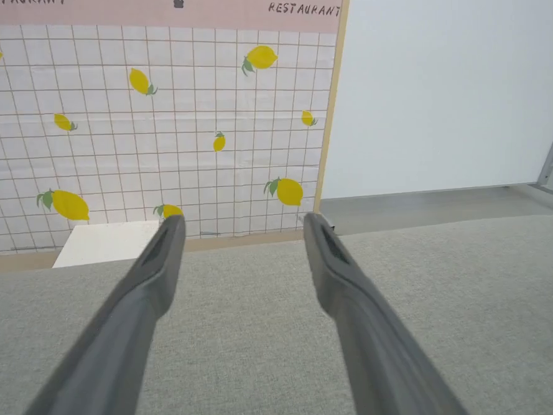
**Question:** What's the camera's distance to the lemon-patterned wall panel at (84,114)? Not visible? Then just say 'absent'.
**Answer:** 62.6 cm

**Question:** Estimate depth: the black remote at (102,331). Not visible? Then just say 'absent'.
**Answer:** absent

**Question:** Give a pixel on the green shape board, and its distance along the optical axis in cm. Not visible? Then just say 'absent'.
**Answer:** absent

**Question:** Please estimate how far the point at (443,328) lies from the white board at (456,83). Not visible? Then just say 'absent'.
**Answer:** 111.5 cm

